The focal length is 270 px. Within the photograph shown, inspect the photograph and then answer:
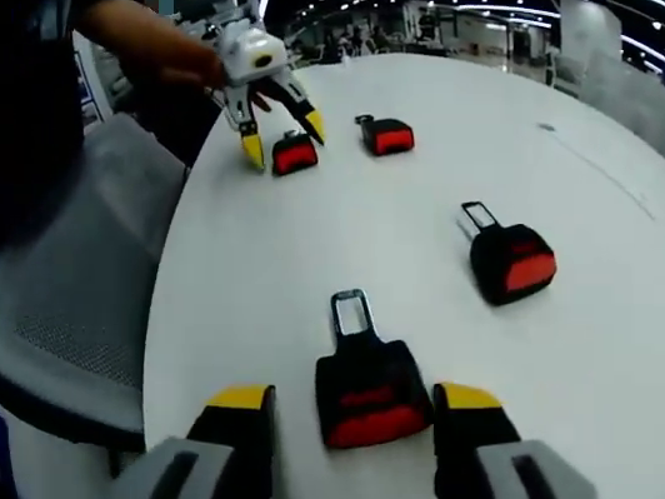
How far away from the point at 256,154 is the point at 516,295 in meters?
0.31

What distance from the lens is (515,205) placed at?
19.4 cm

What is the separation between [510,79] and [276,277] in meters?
1.06

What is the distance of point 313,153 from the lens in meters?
0.29

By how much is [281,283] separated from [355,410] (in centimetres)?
11.3

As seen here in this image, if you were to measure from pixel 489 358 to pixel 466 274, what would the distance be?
0.06m

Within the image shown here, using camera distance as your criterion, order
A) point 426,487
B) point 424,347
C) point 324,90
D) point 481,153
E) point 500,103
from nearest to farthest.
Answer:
point 426,487 → point 424,347 → point 481,153 → point 500,103 → point 324,90

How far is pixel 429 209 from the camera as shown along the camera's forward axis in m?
0.21

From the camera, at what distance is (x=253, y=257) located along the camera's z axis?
0.697 ft

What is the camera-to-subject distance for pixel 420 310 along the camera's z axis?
14.9 cm

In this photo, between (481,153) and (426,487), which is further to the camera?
(481,153)

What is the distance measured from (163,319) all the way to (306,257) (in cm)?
13.7

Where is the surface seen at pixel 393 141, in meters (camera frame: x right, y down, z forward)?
(0.066, -0.121, 0.273)

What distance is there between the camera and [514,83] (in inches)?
23.70

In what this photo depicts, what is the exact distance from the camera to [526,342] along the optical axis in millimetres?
116

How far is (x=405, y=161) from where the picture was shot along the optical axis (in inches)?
10.71

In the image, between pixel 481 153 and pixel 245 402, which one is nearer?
pixel 245 402

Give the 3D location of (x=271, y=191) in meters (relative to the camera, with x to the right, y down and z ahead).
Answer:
(-0.067, -0.064, 0.281)

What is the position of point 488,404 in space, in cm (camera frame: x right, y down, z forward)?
(5.5, 5.4, 6.9)

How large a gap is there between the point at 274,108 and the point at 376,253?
0.58m

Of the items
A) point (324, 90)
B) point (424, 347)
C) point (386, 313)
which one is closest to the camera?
point (424, 347)

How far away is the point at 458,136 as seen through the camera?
304mm

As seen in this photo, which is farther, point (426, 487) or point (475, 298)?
point (475, 298)
